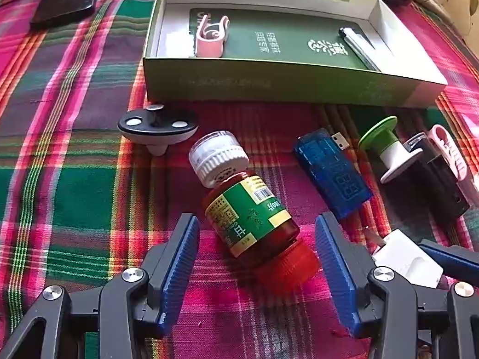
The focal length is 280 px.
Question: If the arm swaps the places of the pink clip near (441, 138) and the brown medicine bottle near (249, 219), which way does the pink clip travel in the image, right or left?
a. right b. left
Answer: b

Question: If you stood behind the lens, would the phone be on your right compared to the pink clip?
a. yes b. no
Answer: b

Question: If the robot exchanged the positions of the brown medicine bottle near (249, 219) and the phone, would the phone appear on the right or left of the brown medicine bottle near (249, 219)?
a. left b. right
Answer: b

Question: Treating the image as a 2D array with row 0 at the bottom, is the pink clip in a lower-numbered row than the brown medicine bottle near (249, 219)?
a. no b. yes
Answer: a

